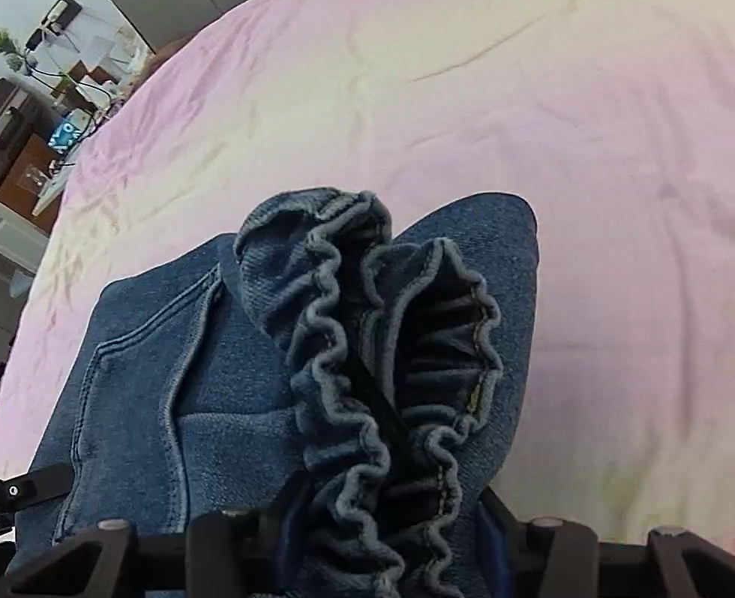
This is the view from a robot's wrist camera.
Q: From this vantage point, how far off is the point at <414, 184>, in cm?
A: 43.9
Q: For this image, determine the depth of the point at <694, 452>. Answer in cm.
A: 22.7
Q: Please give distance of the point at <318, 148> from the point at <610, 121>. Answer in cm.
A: 28.4
